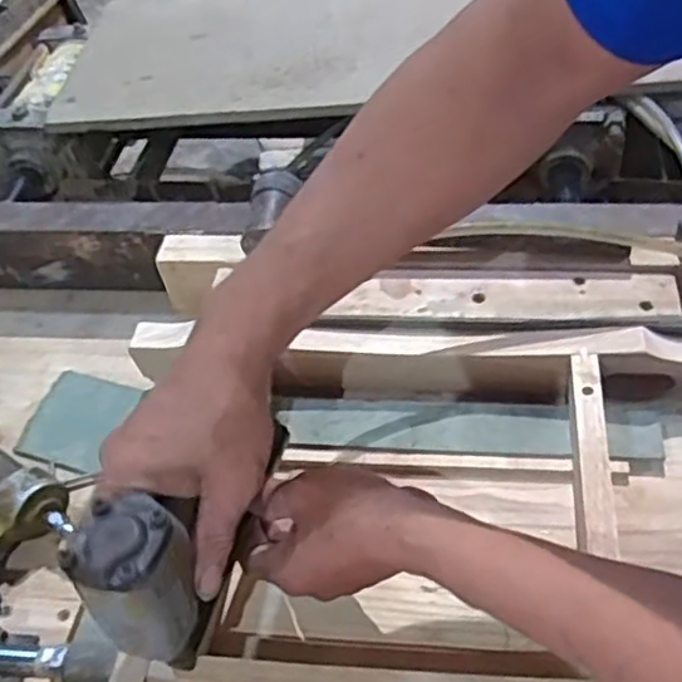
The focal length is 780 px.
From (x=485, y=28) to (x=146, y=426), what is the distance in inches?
10.59

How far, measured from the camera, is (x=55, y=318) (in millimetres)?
820

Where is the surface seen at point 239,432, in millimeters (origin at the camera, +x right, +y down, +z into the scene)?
(-52, 49, 414)

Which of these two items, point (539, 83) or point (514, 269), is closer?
point (539, 83)

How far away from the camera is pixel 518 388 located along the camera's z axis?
66.1 cm

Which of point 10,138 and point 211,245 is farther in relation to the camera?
point 10,138

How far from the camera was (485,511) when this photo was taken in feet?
1.926

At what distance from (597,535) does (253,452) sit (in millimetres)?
242

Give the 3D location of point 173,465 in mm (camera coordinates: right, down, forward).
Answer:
(-85, 65, 409)

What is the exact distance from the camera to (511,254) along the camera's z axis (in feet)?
2.210

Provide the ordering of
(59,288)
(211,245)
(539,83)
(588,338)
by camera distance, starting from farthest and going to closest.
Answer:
(59,288) > (211,245) > (588,338) > (539,83)

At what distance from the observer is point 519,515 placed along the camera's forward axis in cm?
58.2

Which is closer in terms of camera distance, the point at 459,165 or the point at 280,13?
the point at 459,165

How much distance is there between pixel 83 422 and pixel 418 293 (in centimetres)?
31.5

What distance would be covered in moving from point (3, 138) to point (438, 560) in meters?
0.739

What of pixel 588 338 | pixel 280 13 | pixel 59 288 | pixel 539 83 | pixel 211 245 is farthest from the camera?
pixel 280 13

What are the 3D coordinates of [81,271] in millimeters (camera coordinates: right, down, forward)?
(-261, -69, 818)

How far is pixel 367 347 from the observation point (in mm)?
642

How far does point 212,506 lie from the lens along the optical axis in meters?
0.423

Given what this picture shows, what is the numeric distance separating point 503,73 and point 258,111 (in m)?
0.485

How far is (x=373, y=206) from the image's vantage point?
1.355ft

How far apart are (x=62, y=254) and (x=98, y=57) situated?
10.87 inches

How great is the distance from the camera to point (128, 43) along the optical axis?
3.098ft
